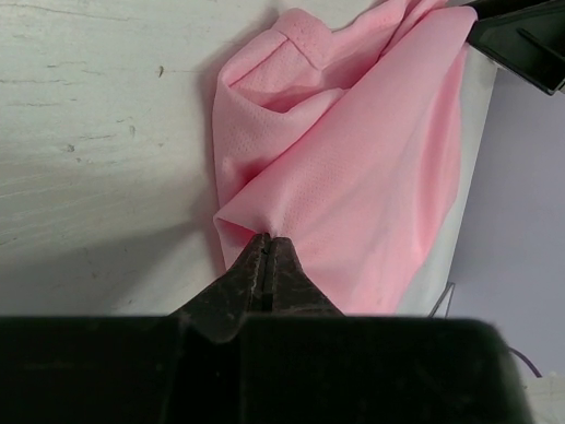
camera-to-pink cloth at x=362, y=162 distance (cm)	19.1
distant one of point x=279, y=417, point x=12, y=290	point x=12, y=290
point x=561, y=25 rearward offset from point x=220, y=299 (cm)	20.1
